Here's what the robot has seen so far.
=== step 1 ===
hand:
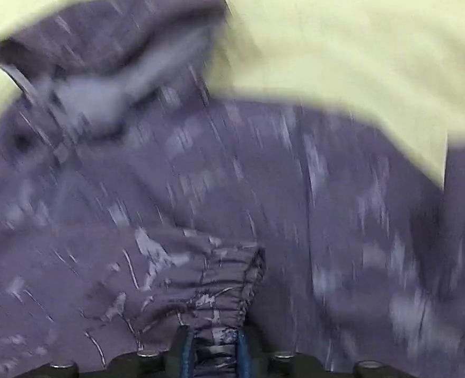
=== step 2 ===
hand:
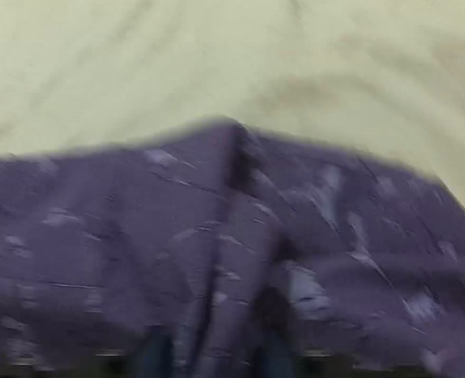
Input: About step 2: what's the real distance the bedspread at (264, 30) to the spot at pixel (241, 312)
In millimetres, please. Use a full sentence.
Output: Between the bedspread at (264, 30) and the spot at pixel (241, 312), the distance is 235 mm.
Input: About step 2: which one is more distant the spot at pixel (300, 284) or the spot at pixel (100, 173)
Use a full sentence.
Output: As for the spot at pixel (300, 284) and the spot at pixel (100, 173), the farther away is the spot at pixel (100, 173).
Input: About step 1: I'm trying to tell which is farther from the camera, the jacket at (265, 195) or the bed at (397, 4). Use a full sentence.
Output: For the jacket at (265, 195) versus the bed at (397, 4), the deeper object is the bed.
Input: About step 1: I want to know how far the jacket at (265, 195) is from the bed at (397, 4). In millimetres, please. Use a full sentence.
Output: A string stretched from the jacket at (265, 195) to the bed at (397, 4) would measure 246 mm.
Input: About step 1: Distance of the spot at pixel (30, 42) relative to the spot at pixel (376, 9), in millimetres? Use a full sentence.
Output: The 3D distance between the spot at pixel (376, 9) and the spot at pixel (30, 42) comes to 308 mm.
